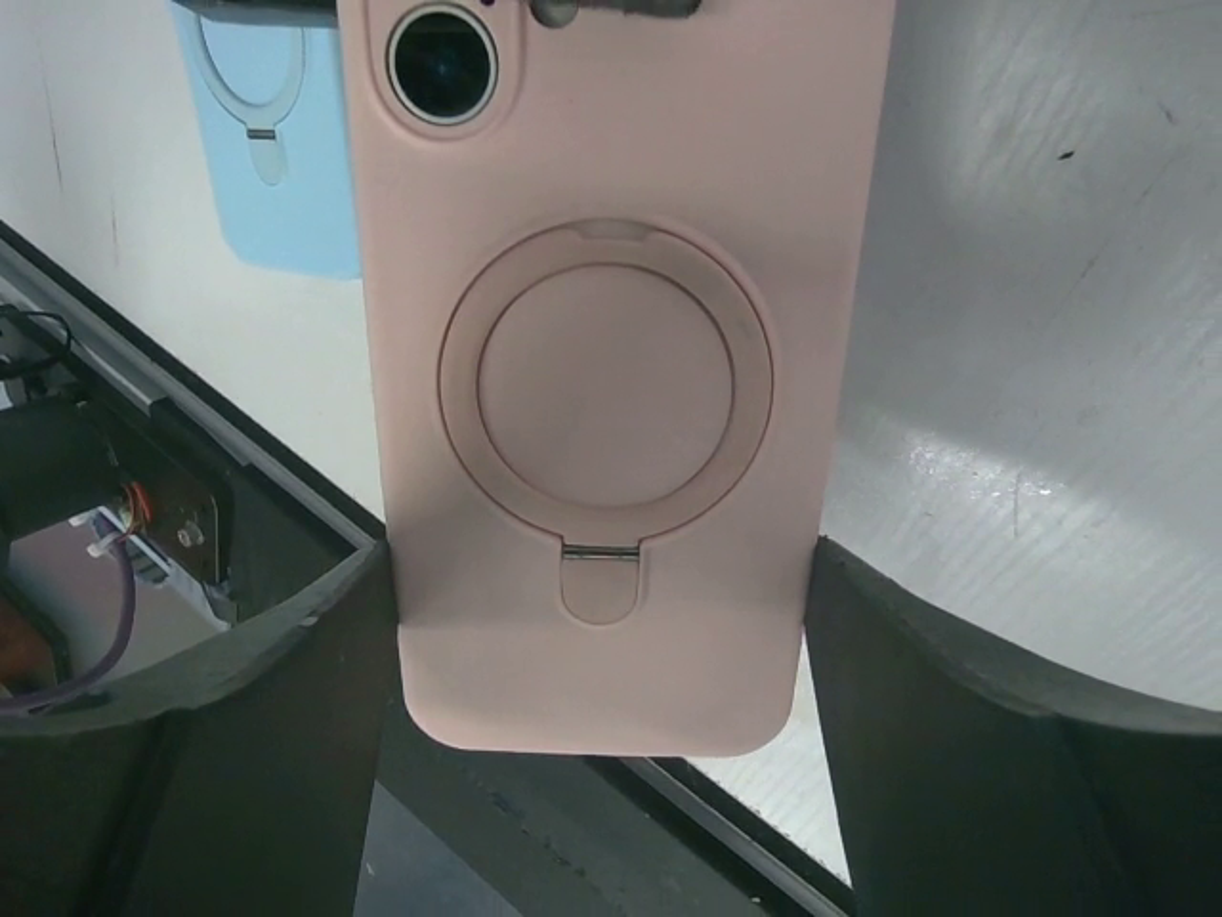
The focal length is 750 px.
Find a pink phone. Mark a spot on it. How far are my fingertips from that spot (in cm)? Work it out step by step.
Where the fingertips would meet: at (606, 556), depth ~ 14.9 cm
Pink phone: at (613, 205), depth ~ 11.3 cm
Forward = object depth - fingertip depth = 11.3 - 14.9 = -3.6 cm
Right of the fingertips ~ 0.1 cm
Down from the fingertips ~ -5.8 cm
Distance = sqrt(forward**2 + right**2 + down**2) = sqrt((-3.6)**2 + 0.1**2 + (-5.8)**2) = 6.8 cm
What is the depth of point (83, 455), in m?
0.373
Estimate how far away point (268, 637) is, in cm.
9.5
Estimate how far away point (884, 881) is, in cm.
10.1
